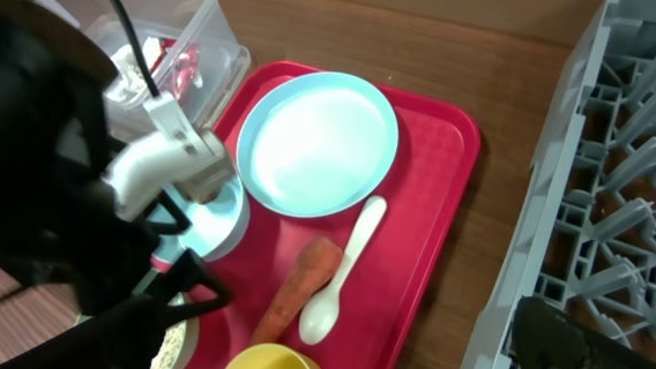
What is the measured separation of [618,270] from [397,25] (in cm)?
37.5

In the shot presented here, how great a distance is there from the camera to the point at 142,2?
53.0 cm

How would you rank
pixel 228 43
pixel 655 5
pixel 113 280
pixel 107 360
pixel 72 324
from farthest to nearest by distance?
1. pixel 228 43
2. pixel 72 324
3. pixel 655 5
4. pixel 113 280
5. pixel 107 360

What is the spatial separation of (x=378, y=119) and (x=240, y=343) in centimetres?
27.5

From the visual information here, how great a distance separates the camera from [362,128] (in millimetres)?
427

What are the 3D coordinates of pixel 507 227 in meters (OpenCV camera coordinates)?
(0.173, 0.041, 0.356)

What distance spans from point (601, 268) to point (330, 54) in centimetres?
38.0

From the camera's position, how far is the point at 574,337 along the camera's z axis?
0.234ft

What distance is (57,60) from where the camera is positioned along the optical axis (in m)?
0.16

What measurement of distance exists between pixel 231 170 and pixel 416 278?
19.7 cm

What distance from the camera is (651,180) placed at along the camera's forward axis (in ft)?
1.08

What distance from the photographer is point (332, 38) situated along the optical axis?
0.50m

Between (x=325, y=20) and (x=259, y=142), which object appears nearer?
(x=259, y=142)

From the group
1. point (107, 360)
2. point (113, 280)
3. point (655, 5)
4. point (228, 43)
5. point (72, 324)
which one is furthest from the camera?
point (228, 43)

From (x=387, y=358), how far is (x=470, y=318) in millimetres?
82

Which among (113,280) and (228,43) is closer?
(113,280)

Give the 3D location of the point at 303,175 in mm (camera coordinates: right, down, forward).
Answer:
(-27, -10, 419)

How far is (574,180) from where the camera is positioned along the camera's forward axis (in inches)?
13.93

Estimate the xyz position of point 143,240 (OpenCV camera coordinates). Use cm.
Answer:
(-11.4, 3.5, 23.5)

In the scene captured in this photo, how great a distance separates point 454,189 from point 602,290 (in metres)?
0.14

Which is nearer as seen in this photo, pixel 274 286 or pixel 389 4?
pixel 274 286

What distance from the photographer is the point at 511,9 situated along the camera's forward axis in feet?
1.37

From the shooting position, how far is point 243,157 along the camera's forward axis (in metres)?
0.43
